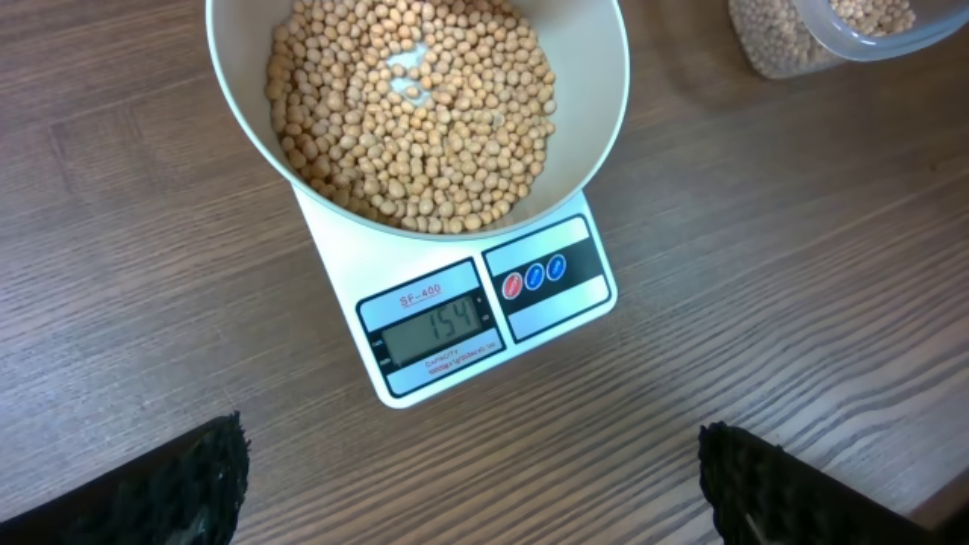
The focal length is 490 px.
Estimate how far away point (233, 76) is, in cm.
17.7
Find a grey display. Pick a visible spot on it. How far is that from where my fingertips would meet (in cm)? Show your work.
Where the fingertips would meet: at (481, 446), depth: about 9.5 cm
Grey display: at (435, 327), depth: about 26.3 cm
Ahead = object depth - fingertip depth = 26.3 - 9.5 = 16.8 cm
Right of the fingertips: about -2.6 cm
Down from the fingertips: about -0.4 cm
Total distance = sqrt(ahead^2 + right^2 + down^2) = sqrt(16.8^2 + (-2.6)^2 + (-0.4)^2) = 17.0 cm
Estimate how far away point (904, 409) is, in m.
0.36
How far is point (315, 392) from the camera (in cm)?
26.0
